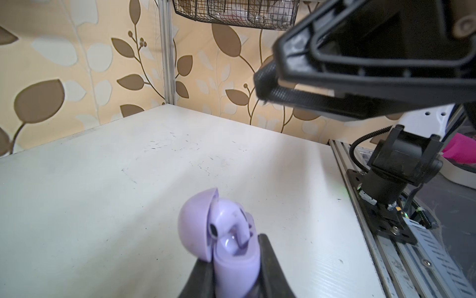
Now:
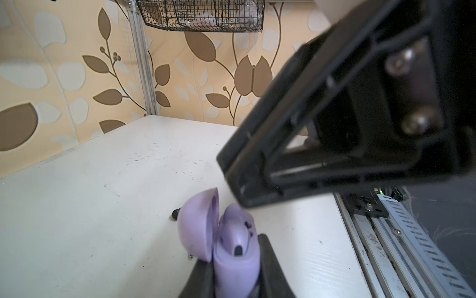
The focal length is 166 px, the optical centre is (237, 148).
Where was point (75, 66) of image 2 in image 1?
[103, 48]
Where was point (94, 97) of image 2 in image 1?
[117, 81]
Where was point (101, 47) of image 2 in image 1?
[129, 31]
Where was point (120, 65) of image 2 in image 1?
[145, 51]
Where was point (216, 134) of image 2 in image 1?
[232, 131]
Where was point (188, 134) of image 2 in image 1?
[205, 128]
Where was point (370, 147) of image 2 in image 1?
moved
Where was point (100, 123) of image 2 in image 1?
[121, 106]
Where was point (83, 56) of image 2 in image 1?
[112, 39]
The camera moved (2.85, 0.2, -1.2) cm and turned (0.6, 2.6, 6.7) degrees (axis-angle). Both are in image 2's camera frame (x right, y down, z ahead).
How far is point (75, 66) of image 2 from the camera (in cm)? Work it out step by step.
In image 1: (103, 48)
Lens distortion: small, but non-square pixels can throw off triangulation
Depth by eye ≈ 49.0 cm
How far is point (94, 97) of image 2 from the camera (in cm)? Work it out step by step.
In image 1: (117, 81)
Lens distortion: small
Without the rotation = (117, 81) rotated by (-0.6, -2.6, -6.7) degrees = (98, 96)
Shift in x = 98 - 94 = 4 px, too small to triangulate
Depth by eye ≈ 55.1 cm
